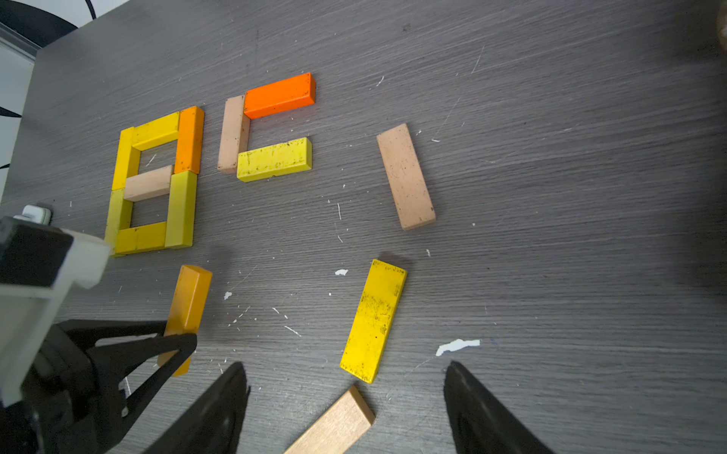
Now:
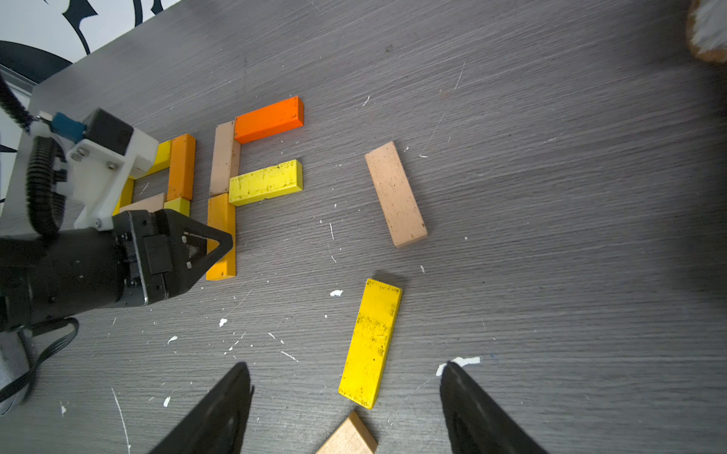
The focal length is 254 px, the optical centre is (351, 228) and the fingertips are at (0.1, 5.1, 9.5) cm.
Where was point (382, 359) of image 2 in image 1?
[384, 337]
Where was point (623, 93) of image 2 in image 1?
[644, 85]
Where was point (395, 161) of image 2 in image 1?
[407, 144]
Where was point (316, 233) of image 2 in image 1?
[323, 213]
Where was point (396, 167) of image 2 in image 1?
[407, 150]
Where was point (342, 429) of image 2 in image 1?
[342, 401]
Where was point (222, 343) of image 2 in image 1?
[227, 315]
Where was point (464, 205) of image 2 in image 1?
[474, 192]
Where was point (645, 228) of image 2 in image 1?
[653, 223]
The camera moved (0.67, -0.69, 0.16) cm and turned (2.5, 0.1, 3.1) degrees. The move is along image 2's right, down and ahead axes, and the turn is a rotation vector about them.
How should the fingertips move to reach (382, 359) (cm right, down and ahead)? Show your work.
In image 1: (384, 337)
Lens distortion: small, but non-square pixels can throw off triangulation
Depth by eye ≈ 20.3 cm
Right of the camera ≈ 2.5 cm
Down from the camera ≈ 9.8 cm
From the fingertips = (right, down, depth) - fingertips = (2.5, 9.8, 20.3) - (0.1, 5.1, 9.5) = (2.4, 4.7, 10.8) cm
Would the fingertips close on that exact spot? no
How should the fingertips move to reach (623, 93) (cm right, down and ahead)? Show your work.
In image 1: (644, 85)
Lens distortion: small
Corrected for the turn = (644, 85) rotated by (-2.5, -0.1, -3.1) degrees = (628, 84)
Parallax in y = 84 - 93 = -9 px, too small to triangulate
Depth by eye ≈ 19.1 cm
Right of the camera ≈ 20.6 cm
Down from the camera ≈ -9.5 cm
From the fingertips = (right, down, depth) - fingertips = (20.6, -9.5, 19.1) - (0.1, 5.1, 9.5) = (20.5, -14.6, 9.6) cm
Would the fingertips close on that exact spot? no
